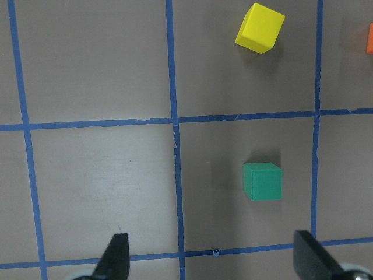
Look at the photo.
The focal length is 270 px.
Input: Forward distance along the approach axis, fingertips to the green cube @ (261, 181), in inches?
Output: 10.0 in
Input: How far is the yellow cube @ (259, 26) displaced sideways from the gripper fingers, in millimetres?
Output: 88 mm to the right
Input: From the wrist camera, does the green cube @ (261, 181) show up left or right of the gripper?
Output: right
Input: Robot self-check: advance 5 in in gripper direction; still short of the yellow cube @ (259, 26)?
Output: yep
